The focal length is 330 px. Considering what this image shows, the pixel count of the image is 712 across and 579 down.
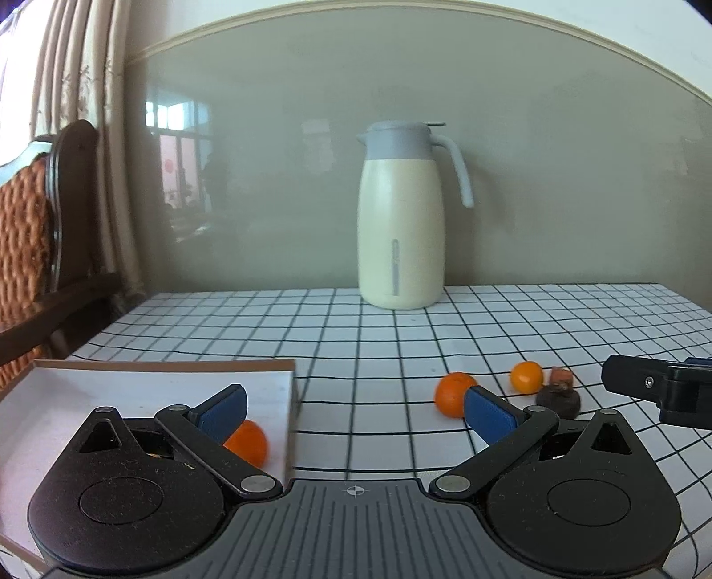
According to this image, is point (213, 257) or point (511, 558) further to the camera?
point (213, 257)

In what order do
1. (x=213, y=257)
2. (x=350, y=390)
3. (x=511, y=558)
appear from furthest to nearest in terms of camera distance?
1. (x=213, y=257)
2. (x=350, y=390)
3. (x=511, y=558)

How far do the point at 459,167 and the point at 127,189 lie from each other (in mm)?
639

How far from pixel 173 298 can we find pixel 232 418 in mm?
544

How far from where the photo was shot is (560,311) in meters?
0.443

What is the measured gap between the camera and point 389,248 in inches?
17.52

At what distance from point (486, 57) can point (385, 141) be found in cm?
31.1

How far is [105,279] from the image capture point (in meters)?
0.516

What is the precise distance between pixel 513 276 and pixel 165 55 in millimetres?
854

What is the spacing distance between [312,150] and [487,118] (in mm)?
322

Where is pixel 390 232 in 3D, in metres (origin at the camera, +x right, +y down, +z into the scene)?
(0.045, -0.101, 0.439)

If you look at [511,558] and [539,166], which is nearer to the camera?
[511,558]

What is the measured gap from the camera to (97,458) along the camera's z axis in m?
0.055

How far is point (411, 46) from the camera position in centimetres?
45.3

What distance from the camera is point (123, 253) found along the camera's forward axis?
1.857 ft

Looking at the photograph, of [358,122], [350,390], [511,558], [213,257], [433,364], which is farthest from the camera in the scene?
[213,257]

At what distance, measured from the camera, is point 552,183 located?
52.1cm

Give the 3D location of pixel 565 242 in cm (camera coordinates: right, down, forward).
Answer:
(41.4, -13.0, 55.6)

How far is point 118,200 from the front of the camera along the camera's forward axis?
52.8 cm

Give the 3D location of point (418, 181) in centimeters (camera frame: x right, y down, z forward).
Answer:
(8.3, -17.1, 42.1)

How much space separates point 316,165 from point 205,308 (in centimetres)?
30.8

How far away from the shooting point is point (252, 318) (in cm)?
47.1

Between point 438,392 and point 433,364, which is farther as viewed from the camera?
point 433,364
